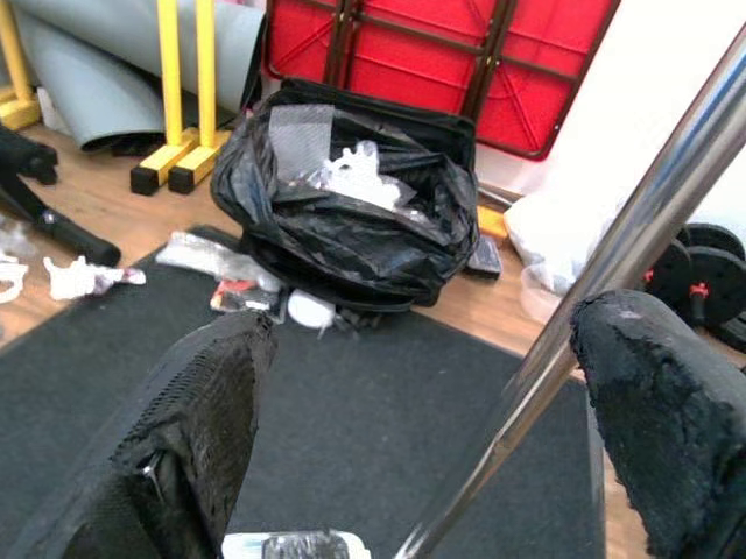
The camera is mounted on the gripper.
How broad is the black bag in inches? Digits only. 19
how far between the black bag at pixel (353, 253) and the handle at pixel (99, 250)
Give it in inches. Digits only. 18
